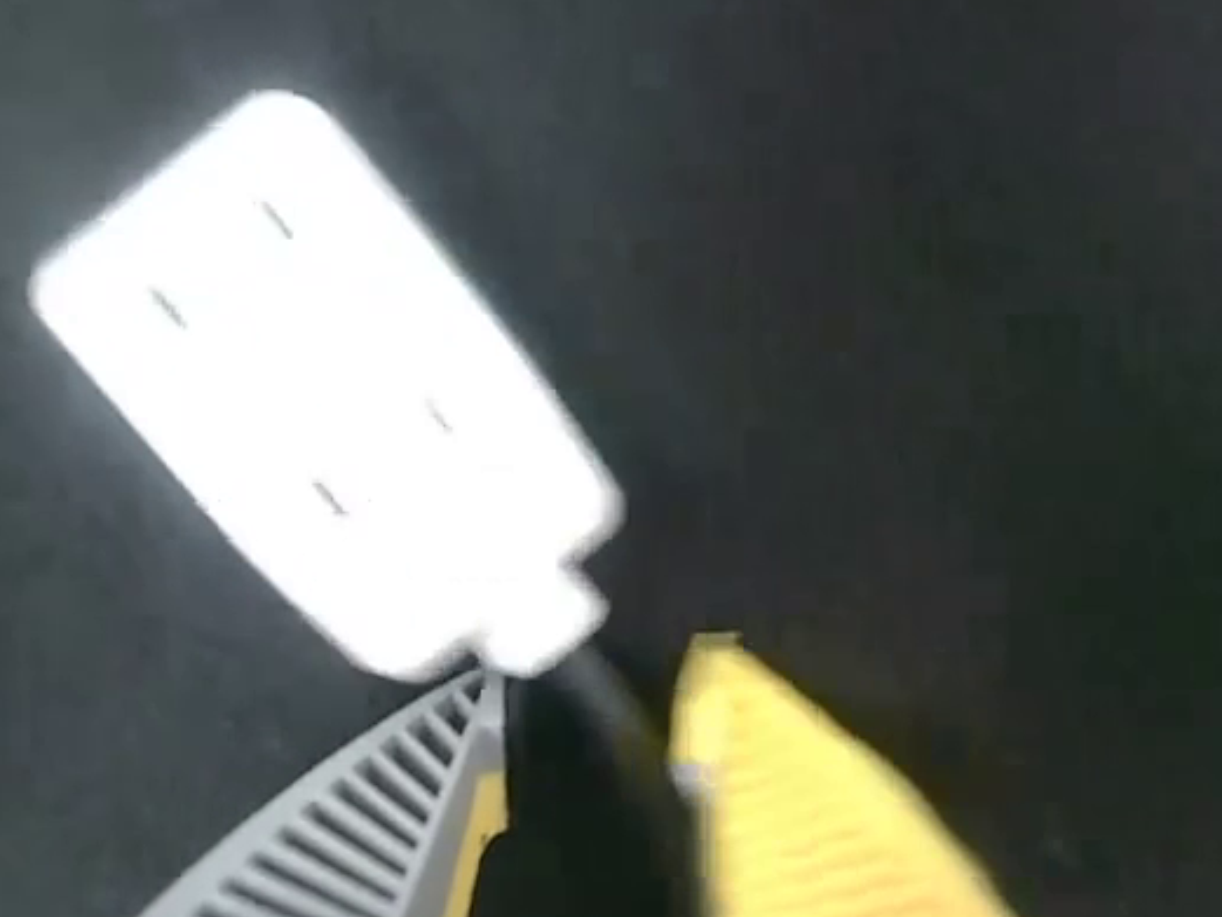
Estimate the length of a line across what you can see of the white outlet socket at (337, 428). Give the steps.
Physical size ≈ 2.8 cm
Opposite edges: (218, 529), (484, 306)
Size in pixels = √((484 − 218)² + (529 − 306)²) = 347 px
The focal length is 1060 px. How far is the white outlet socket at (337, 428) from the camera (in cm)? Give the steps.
Distance from the camera = focal length × physical size ÷ size in pixels = 1060 × 2.8 ÷ 347 = 8.6 cm
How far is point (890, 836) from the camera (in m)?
0.09
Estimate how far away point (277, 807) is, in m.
0.10
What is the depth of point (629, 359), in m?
0.10
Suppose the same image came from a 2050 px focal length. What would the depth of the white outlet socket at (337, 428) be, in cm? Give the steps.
Distance from the camera = focal length × physical size ÷ size in pixels = 2050 × 2.8 ÷ 347 = 16.5 cm
